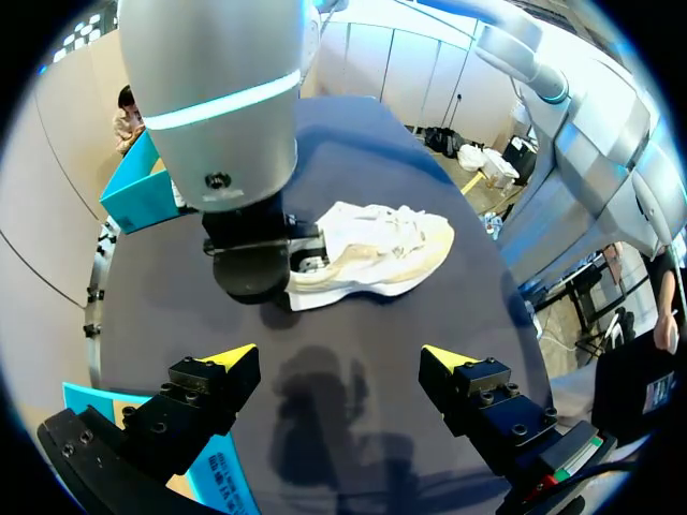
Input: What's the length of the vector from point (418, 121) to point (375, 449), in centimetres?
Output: 255.0 centimetres.
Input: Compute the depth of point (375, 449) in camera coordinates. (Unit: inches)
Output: 10.1 inches.
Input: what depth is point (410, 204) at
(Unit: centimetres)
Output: 51.0 centimetres.
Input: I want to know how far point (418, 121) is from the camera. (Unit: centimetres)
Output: 194.2 centimetres.
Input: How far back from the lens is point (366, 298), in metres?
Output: 0.382 metres.
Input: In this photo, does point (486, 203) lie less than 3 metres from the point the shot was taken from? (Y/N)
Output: Y.
